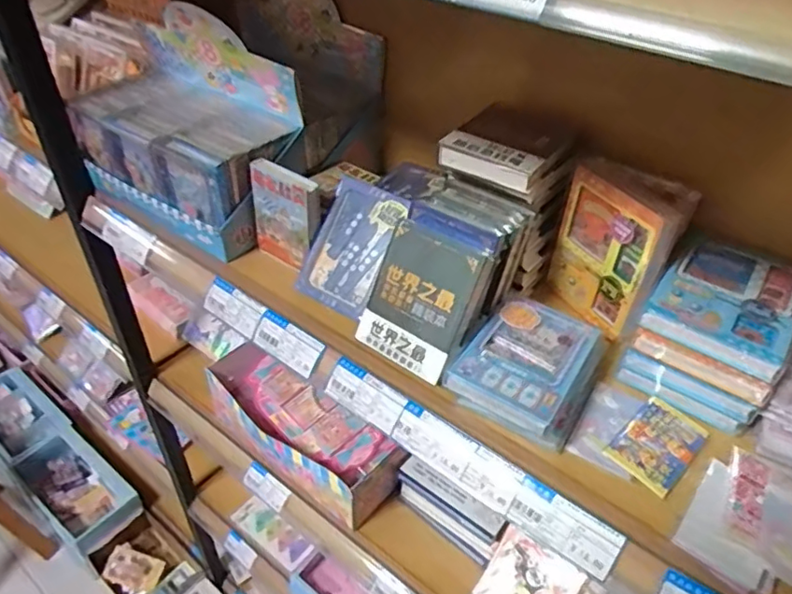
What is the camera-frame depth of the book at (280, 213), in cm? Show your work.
Edge pixels: (282, 167), (292, 267)
Physical size across the view ~ 10.5 cm
Size in pixels = sqrt((292 - 282)**2 + (267 - 167)**2) = 100 px
Focal length ~ 580 px
Distance = focal length * physical size / size in pixels = 580 * 10.5 / 100 = 60.9 cm
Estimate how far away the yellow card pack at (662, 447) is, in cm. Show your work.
Edge pixels: (681, 412), (632, 477)
Physical size across the view ~ 6.6 cm
Size in pixels = sqrt((681 - 632)**2 + (477 - 412)**2) = 81 px
Distance = focal length * physical size / size in pixels = 580 * 6.6 / 81 = 47.3 cm
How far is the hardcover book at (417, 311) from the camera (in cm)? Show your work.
Edge pixels: (452, 238), (395, 364)
Physical size across the view ~ 12.1 cm
Size in pixels = sqrt((452 - 395)**2 + (364 - 238)**2) = 138 px
Distance = focal length * physical size / size in pixels = 580 * 12.1 / 138 = 50.9 cm
